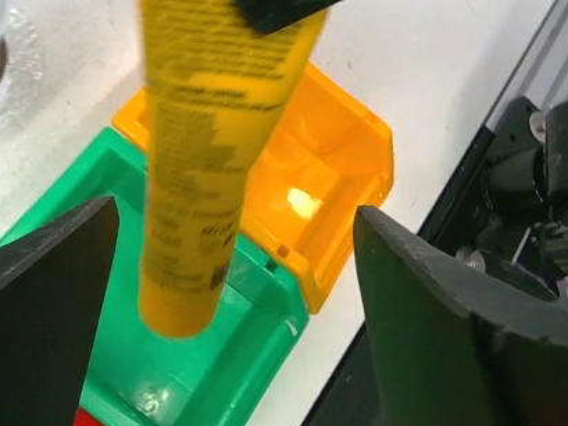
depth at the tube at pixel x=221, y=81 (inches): 4.9
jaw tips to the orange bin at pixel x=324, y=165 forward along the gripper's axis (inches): 7.2
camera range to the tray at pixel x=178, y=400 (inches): 13.8
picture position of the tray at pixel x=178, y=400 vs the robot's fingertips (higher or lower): lower
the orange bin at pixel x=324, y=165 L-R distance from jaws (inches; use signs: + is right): +2.3
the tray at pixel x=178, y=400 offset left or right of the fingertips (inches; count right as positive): -1.7
